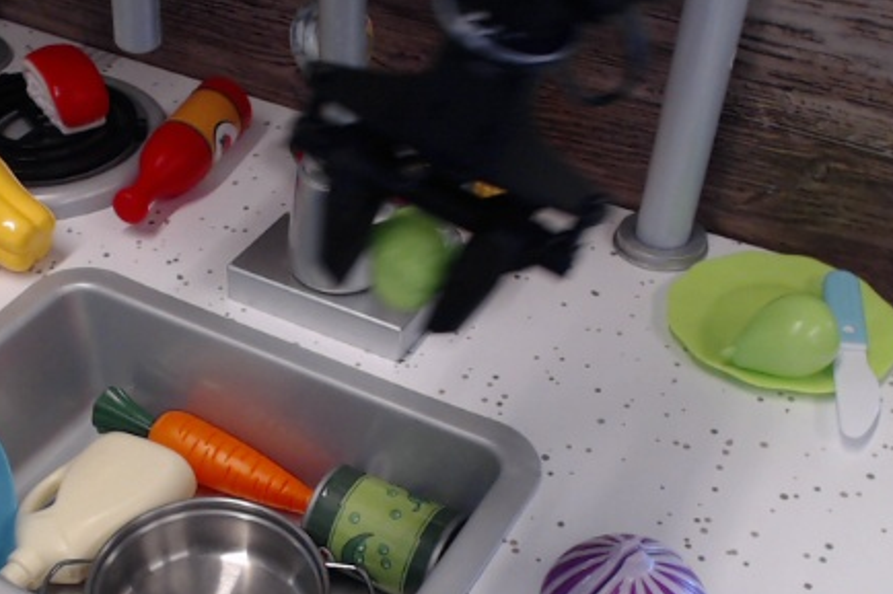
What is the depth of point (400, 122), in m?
0.39
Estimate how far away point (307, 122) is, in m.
0.40
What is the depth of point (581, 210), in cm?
38.1
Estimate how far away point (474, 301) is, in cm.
40.8
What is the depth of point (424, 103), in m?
0.36
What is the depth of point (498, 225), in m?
0.39
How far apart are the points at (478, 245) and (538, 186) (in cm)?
2.5
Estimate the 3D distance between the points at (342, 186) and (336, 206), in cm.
0.9
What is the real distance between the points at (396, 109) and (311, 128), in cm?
2.9
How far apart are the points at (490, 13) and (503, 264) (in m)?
0.08
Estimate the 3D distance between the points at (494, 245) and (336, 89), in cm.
6.9
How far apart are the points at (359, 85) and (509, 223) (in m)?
0.06
